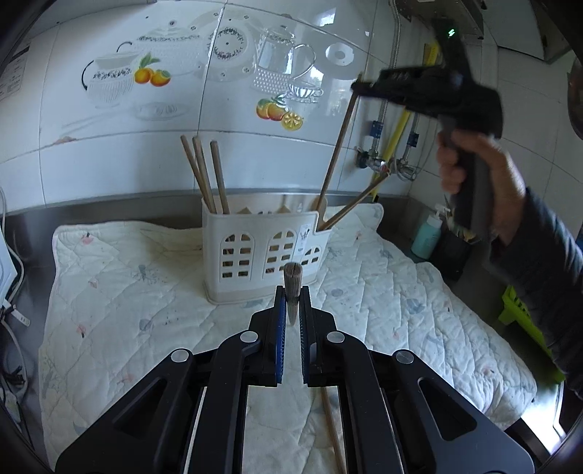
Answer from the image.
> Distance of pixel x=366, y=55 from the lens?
372 millimetres.
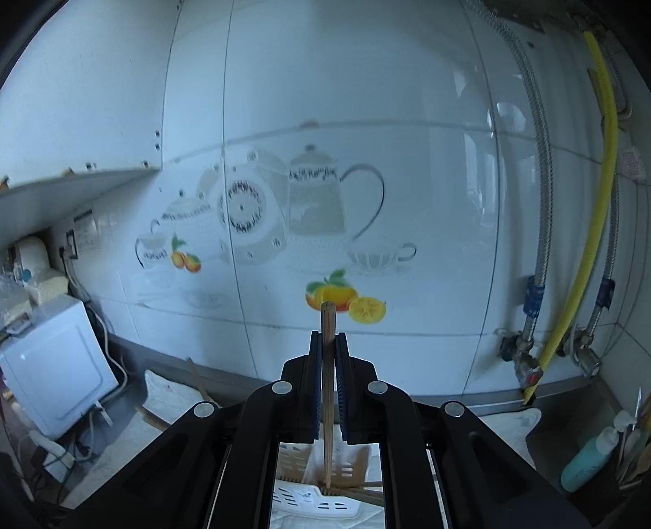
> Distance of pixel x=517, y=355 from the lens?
236 millimetres.
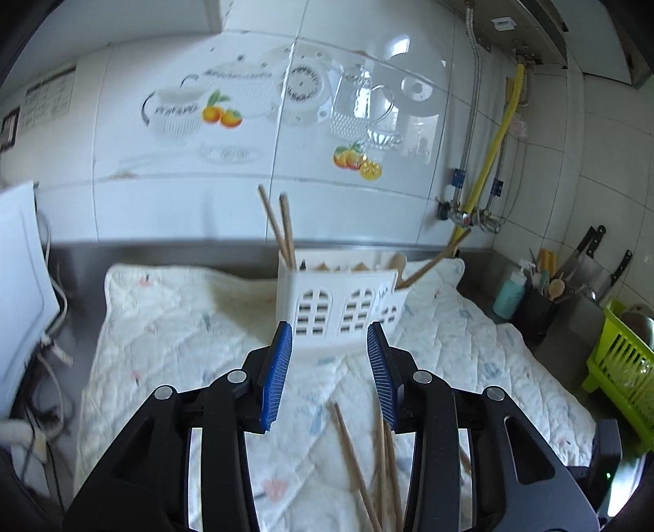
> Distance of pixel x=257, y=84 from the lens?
305 millimetres.
